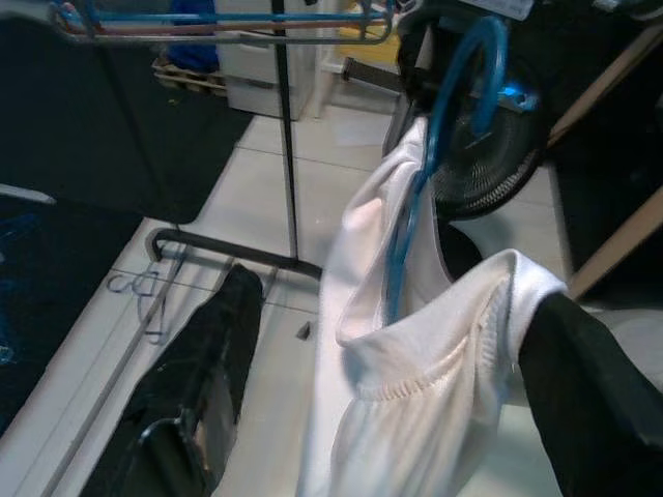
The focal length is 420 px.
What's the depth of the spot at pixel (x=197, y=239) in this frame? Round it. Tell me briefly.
That's 101 cm.
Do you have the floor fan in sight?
yes
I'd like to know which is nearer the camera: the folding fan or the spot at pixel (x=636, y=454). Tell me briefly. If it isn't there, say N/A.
N/A
